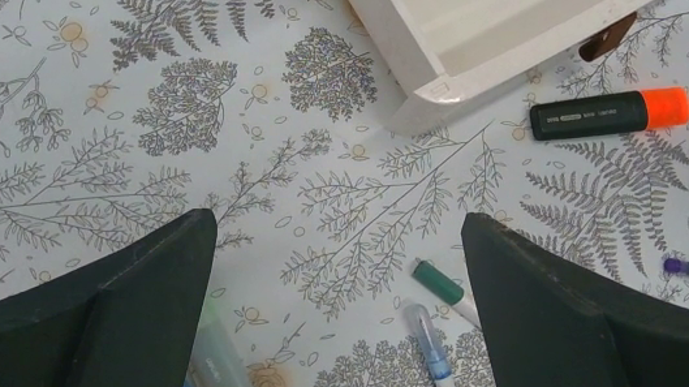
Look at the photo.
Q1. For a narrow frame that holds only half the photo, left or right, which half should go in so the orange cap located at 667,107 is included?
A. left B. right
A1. B.

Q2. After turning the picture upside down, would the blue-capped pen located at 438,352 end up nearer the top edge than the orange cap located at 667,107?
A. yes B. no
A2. A.

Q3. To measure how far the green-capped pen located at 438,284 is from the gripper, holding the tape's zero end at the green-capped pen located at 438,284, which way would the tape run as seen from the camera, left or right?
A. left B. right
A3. A.

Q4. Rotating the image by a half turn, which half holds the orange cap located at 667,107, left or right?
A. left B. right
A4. A.

